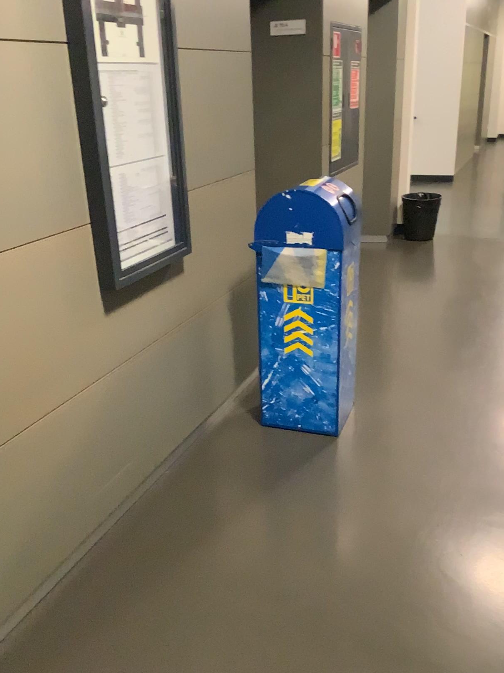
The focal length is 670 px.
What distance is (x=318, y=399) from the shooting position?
2.95 m

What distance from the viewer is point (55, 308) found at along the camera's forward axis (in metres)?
1.98

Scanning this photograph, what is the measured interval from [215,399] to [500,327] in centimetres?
199

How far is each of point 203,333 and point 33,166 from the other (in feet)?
4.21

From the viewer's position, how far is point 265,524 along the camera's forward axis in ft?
7.82

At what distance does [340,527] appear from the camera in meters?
2.35

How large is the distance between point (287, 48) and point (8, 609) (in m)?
3.37

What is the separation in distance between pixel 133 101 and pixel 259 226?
744 mm

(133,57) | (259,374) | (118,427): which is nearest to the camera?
(133,57)

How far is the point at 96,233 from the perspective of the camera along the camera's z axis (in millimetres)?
2100

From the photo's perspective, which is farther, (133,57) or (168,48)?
(168,48)

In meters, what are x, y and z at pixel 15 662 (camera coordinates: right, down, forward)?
(-0.66, 0.91, 1.83)

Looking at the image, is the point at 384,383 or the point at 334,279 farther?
the point at 384,383

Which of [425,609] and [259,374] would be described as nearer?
[425,609]

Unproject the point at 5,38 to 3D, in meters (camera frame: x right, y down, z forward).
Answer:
(-0.62, -0.74, 1.67)

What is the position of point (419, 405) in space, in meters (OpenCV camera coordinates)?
(0.81, 0.33, 3.21)

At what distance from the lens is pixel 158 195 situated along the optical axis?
8.07 feet

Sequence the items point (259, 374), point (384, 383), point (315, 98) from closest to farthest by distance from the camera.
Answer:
point (259, 374)
point (384, 383)
point (315, 98)

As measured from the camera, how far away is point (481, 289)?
4828mm

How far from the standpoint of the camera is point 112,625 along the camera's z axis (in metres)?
1.94

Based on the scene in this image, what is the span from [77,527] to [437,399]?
1.86 metres

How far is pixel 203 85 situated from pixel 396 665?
218 cm

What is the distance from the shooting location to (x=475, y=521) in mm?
2347
